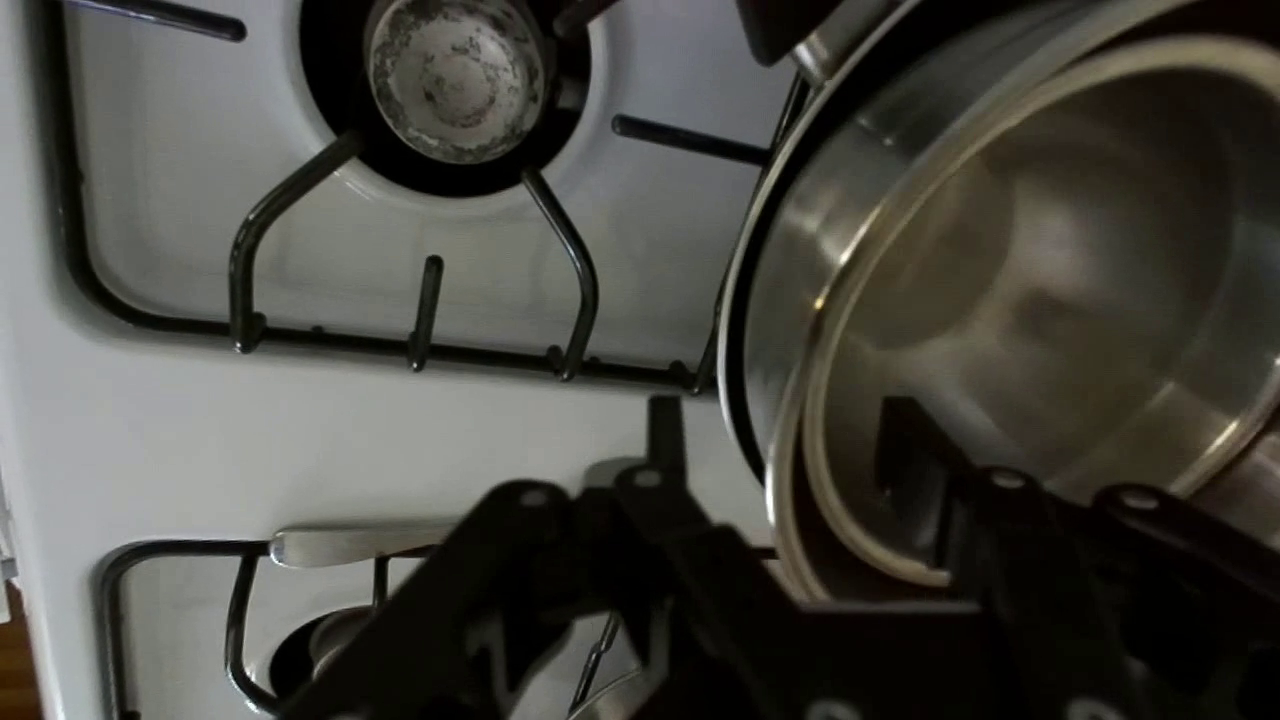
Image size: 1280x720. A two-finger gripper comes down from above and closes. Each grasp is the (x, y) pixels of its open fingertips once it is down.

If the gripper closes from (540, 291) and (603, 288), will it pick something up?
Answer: Yes

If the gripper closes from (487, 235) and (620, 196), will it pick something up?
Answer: Yes

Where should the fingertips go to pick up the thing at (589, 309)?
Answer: [[535, 265], [608, 250]]

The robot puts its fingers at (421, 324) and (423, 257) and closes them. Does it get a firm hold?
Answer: No

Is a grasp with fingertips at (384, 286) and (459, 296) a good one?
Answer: Yes

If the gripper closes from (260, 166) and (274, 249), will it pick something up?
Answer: No

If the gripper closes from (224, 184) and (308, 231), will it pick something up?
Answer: Yes

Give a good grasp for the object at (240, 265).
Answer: [[219, 184], [311, 227]]

